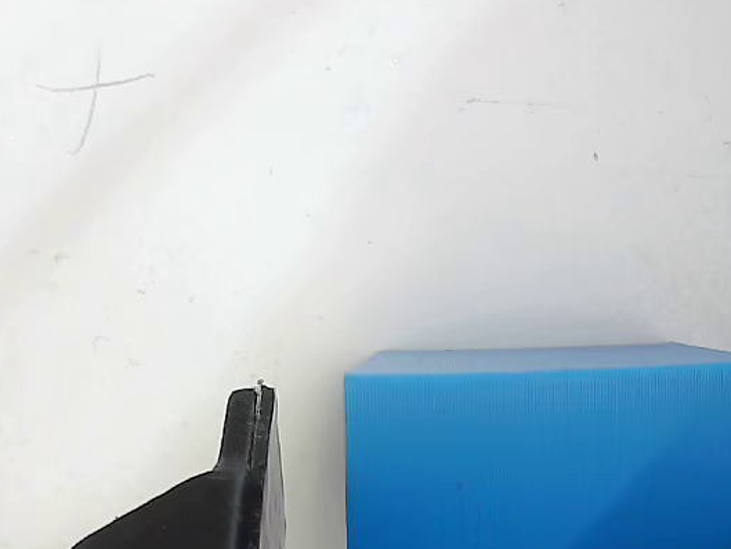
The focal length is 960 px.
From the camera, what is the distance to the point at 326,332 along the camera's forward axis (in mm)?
171

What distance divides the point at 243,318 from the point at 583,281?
0.06 meters

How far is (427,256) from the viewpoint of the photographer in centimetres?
17.0

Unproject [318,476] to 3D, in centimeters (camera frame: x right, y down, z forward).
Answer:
(-0.9, 3.7, 17.0)

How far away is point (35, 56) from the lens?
176mm

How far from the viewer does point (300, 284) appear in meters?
0.17

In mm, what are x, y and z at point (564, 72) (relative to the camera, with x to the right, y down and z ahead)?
(37, -37, 169)

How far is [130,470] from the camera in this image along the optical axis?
173 mm

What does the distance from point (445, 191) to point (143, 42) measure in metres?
0.07

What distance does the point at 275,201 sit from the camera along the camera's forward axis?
0.17 m

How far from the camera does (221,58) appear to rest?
0.17 m

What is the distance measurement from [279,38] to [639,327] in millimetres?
85

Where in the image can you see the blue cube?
(553, 466)

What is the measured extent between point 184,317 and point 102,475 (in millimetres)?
35

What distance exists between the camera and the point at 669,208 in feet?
0.55
